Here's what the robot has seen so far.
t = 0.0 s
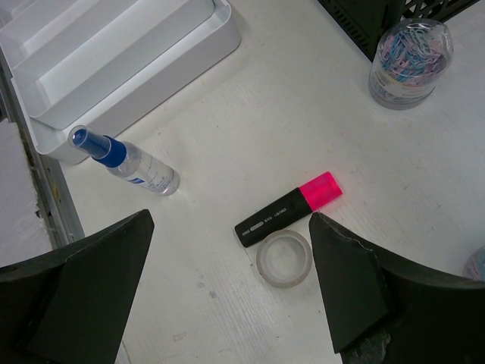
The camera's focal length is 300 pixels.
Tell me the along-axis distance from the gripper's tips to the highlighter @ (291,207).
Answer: I'd say 3.0 in.
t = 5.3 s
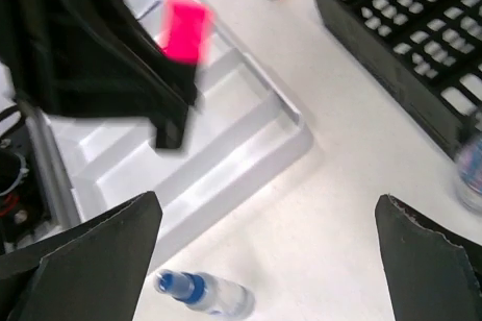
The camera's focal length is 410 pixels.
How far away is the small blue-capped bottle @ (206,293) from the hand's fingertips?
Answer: 8.1 in.
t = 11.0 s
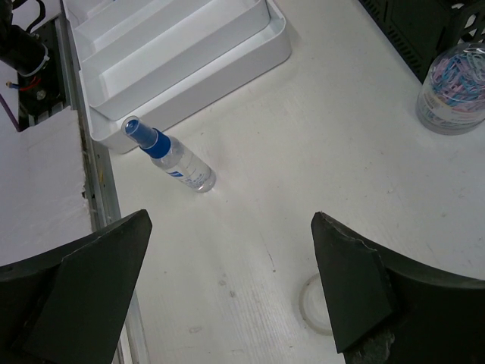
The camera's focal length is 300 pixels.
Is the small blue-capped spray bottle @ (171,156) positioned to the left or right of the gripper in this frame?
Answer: Left, that's it.
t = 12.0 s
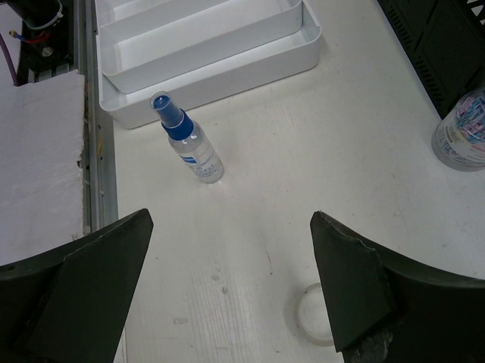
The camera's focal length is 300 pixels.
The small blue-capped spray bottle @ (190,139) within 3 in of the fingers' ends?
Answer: No
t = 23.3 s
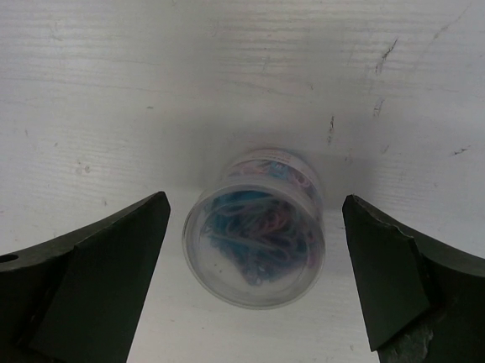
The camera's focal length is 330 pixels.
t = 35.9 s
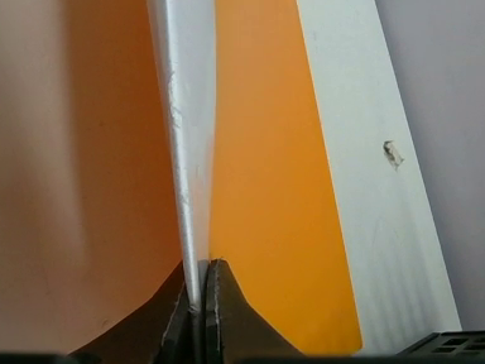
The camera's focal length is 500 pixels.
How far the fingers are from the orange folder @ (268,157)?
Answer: The fingertips are 6.1 in from the orange folder @ (268,157).
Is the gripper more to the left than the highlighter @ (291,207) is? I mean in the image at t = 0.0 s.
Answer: Yes
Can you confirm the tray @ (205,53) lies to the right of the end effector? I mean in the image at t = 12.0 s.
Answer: No
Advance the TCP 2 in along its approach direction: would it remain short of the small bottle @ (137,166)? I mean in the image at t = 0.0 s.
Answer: Yes
